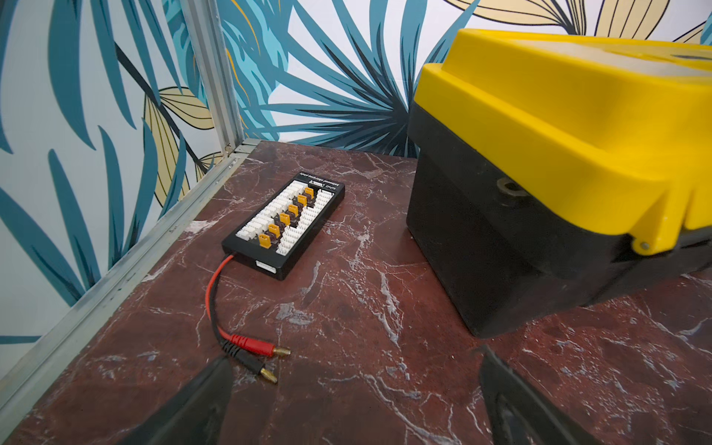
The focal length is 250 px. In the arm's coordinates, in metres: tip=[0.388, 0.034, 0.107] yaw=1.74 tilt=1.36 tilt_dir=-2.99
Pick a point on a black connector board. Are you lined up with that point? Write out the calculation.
Black connector board: at (270, 240)
Going straight down, the gripper lands at: (339, 435)
Error right in the picture ≈ -0.076 m
Error up in the picture ≈ 0.139 m
Picture right, in the arm's axes = (cos(yaw), sin(yaw)) = (cos(1.74), sin(1.74)) = (-0.168, 0.986)
Picture up, in the arm's axes = (-sin(yaw), cos(yaw)) = (-0.986, -0.168)
Move = error right × picture right + error up × picture up = -0.076 × (-0.168, 0.986) + 0.139 × (-0.986, -0.168) = (-0.124, -0.098) m
New position = tip + move = (0.388, 0.034) + (-0.124, -0.098) = (0.264, -0.064) m
Length of the move = √((-0.124)² + (-0.098)²) = 0.158 m
Lined up (within 0.02 m)? 0.158 ≥ 0.02, so no
